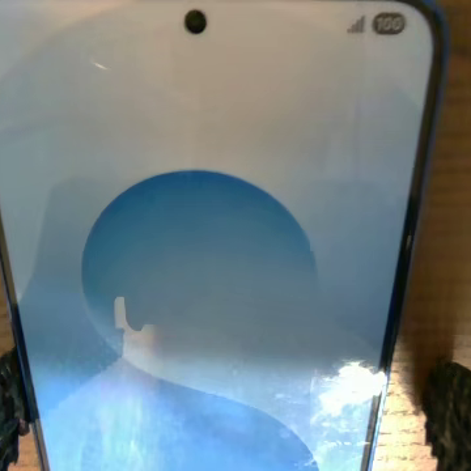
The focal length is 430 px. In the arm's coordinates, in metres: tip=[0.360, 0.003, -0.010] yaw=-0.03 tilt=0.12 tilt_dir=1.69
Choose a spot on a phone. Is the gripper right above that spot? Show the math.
Phone: pixel (204, 130)
Where the gripper would land: (225, 386)
Gap right in the picture ≈ -0.003 m
Gap up in the picture ≈ 0.057 m
Picture right, in the arm's axes = (cos(yaw), sin(yaw)) = (cos(-0.03), sin(-0.03)) = (1.000, -0.030)
Picture up, in the arm's axes = (-sin(yaw), cos(yaw)) = (0.030, 1.000)
Move = gap right × picture right + gap up × picture up = -0.003 × (1.000, -0.030) + 0.057 × (0.030, 1.000) = (-0.001, 0.057) m
Goal = tip + move = (0.360, 0.003) + (-0.001, 0.057) = (0.359, 0.060) m
Length of the move = √((-0.001)² + 0.057²) = 0.057 m
Lined up (within 0.02 m)? 0.057 ≥ 0.02, so no
